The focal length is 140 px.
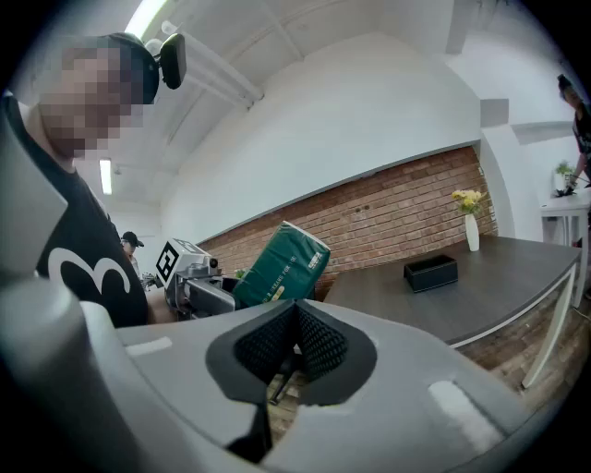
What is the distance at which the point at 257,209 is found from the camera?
124.4cm

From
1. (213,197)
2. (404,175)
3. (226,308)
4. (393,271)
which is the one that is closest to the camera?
(226,308)

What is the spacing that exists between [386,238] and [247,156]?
1.450m

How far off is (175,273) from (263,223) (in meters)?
1.251

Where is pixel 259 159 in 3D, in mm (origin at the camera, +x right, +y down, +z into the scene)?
(-342, -711, 1199)

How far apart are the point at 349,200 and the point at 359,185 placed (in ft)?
0.461

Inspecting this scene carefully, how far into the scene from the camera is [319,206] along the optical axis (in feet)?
3.641

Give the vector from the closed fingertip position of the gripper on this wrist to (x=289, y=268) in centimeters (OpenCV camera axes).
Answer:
(0.0, -1.8, 3.8)

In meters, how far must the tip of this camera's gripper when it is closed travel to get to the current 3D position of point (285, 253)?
0.055

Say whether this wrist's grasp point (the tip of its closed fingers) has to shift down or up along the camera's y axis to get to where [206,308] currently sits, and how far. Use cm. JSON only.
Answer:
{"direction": "down", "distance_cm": 3.4}

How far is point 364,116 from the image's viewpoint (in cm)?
77.0

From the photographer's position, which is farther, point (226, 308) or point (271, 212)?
point (271, 212)

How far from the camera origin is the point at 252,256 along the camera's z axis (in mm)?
1492

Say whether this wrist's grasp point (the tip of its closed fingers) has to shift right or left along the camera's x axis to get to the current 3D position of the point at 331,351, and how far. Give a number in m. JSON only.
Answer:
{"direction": "right", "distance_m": 0.025}

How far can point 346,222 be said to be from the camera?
1.021 metres

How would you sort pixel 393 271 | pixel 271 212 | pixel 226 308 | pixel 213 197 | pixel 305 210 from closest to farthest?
pixel 226 308, pixel 393 271, pixel 305 210, pixel 271 212, pixel 213 197

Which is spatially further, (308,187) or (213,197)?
(213,197)

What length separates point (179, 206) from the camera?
2.128 metres

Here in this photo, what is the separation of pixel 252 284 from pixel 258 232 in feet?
4.368

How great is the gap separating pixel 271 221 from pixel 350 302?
3.299 ft

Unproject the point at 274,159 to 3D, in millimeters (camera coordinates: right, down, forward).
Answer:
(-188, -661, 1128)

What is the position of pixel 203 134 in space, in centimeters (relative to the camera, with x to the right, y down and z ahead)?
(-145.5, -157.9, 167.2)

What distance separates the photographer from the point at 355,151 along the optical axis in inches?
32.88

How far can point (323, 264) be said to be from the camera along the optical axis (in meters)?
0.145

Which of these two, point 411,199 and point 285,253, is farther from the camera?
point 411,199

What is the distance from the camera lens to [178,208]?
215.2cm

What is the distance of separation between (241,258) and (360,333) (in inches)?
66.43
